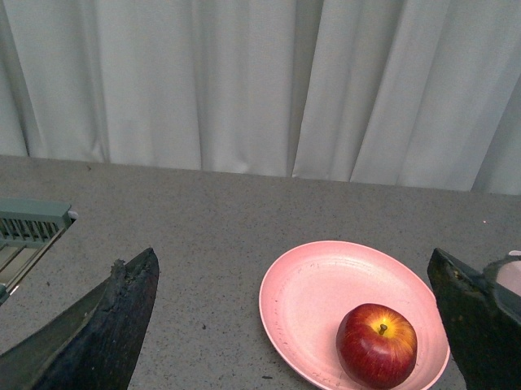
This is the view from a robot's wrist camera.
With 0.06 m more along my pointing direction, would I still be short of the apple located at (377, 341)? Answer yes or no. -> yes
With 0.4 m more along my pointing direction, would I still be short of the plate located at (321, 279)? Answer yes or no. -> no
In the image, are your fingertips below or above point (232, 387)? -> above
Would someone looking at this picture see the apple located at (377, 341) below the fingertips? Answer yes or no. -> yes
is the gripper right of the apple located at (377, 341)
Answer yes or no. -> no
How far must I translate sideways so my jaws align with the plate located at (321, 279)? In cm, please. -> right: 7.6
